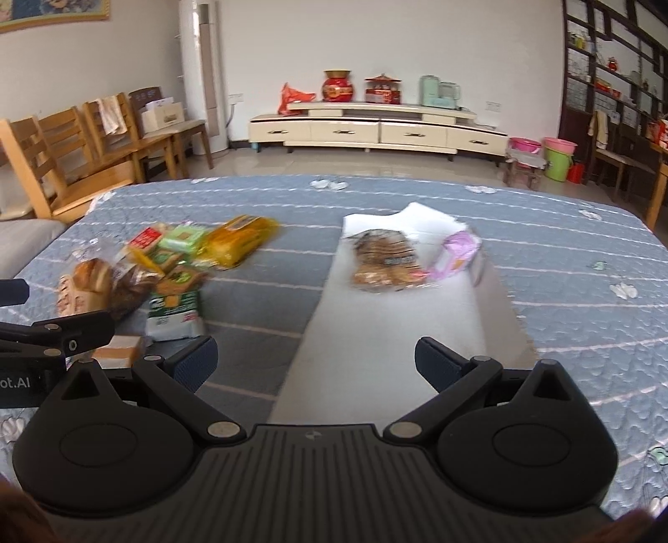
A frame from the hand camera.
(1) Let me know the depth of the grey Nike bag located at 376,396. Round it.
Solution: I don't see the grey Nike bag anywhere in the frame.
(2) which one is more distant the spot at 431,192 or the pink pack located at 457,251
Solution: The spot at 431,192.
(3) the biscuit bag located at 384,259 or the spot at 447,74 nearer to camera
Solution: The biscuit bag located at 384,259.
